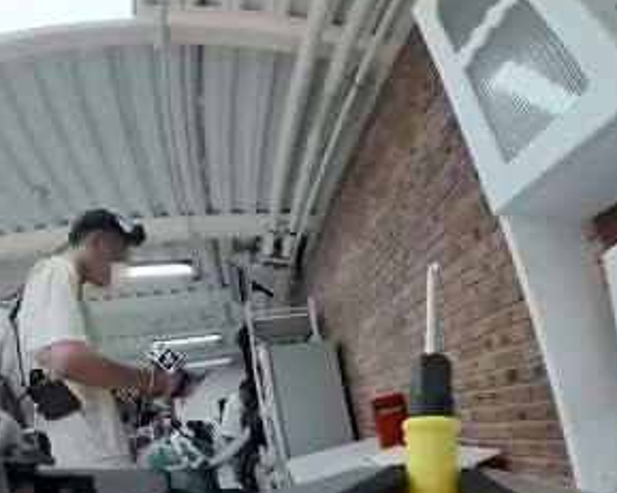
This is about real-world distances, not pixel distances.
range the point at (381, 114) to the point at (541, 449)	171 cm
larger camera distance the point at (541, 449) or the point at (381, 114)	the point at (381, 114)
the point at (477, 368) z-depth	91 cm
